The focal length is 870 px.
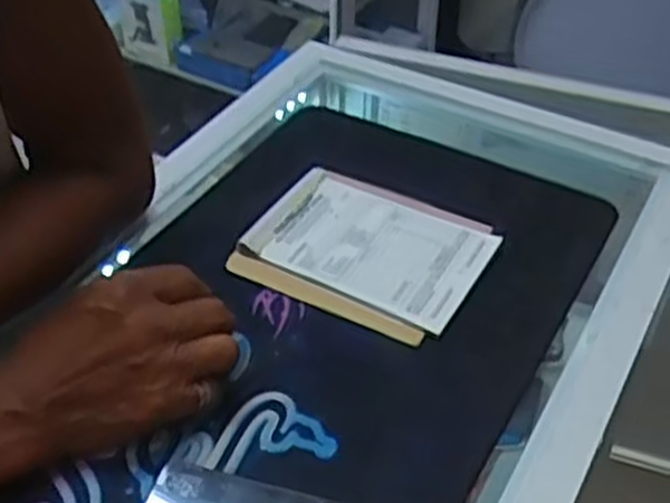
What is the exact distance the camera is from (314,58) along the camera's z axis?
2.930 ft

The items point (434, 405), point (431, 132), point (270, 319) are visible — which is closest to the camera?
point (434, 405)

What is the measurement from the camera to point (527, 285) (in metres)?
0.625

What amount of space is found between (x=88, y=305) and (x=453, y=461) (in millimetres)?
230

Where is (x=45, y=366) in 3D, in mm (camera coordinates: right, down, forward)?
(-161, 64, 489)

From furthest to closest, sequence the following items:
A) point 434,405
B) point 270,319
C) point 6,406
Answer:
point 270,319
point 434,405
point 6,406

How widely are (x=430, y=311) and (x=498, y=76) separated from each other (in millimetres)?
344

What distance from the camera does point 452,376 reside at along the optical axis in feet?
1.840

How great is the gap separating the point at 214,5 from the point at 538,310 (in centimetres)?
165.3

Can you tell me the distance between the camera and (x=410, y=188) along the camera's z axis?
696 millimetres

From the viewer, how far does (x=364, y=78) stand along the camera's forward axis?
0.877 m

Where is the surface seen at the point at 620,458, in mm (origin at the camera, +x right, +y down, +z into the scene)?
(367, 267, 1106)

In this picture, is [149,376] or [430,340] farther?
[430,340]

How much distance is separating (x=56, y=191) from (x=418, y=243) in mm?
263

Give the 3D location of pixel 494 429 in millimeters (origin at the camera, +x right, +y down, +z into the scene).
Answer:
(97, 109, 528)

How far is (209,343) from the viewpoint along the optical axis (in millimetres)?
518

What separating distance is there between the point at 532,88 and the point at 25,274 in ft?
1.612

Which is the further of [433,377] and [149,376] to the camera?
[433,377]

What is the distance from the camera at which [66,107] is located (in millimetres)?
583

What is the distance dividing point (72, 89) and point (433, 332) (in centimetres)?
29.0

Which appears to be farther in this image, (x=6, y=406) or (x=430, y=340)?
(x=430, y=340)

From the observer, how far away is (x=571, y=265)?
0.640 m

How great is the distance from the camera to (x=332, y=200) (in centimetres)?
69.2
